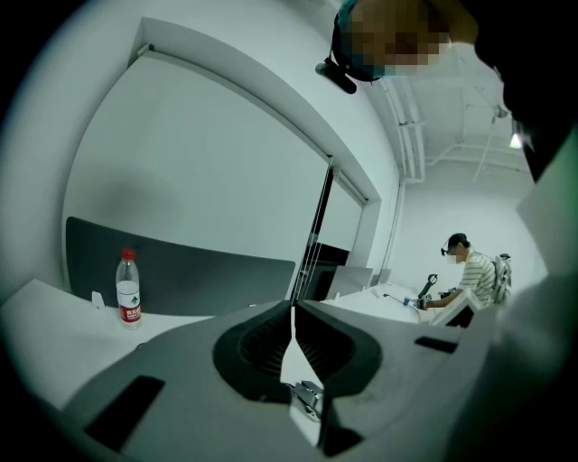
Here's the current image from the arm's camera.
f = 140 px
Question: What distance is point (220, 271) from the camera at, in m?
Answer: I'd say 0.391 metres.

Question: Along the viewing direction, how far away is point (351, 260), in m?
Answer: It's roughly 1.412 metres from the lens.

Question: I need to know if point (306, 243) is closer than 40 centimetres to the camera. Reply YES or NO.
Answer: NO.

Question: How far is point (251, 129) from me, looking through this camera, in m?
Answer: The camera is 0.535 metres from point (251, 129).

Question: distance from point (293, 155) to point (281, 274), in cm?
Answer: I get 63.9 centimetres.

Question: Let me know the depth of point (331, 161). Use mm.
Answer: About 969 millimetres from the camera.

